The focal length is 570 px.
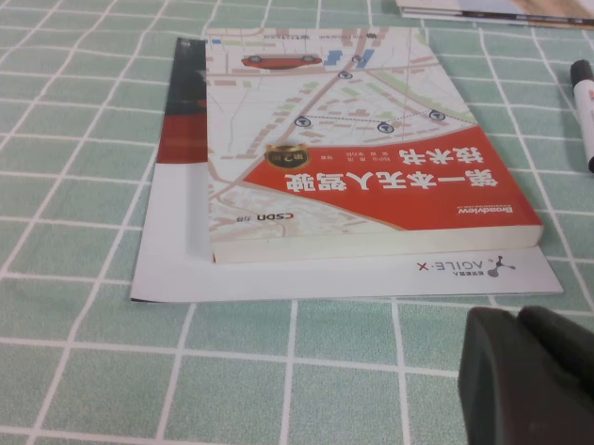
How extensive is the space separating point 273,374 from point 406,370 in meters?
0.061

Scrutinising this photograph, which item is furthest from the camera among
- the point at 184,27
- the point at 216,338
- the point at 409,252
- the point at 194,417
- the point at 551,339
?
the point at 184,27

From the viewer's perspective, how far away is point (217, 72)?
0.472 meters

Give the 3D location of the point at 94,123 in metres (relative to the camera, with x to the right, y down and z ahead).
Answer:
(-0.149, -0.073, 0.423)

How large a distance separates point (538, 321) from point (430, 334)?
7.22 inches

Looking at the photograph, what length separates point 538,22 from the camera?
585mm

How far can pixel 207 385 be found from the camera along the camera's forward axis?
25.3 centimetres

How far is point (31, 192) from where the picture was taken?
361 mm

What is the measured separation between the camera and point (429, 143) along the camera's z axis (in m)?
0.392

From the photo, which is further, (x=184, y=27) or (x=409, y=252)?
(x=184, y=27)

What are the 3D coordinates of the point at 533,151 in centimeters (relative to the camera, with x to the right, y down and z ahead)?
(16.6, -5.0, 40.9)

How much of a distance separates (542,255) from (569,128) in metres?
0.157

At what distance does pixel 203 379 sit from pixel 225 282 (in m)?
0.061

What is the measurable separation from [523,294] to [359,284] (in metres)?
0.085

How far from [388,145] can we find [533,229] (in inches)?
4.39

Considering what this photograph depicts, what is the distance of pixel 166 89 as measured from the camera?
46.7 cm

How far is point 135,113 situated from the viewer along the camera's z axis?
0.437m

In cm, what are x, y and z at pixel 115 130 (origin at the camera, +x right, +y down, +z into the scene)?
(-13.2, -6.7, 41.7)

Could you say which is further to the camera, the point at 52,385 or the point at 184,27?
the point at 184,27

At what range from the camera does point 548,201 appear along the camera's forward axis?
36.6 centimetres

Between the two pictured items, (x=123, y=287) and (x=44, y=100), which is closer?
(x=123, y=287)

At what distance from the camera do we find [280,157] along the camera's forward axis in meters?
0.374

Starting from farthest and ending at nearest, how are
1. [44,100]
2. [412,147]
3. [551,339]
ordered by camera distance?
[44,100]
[412,147]
[551,339]
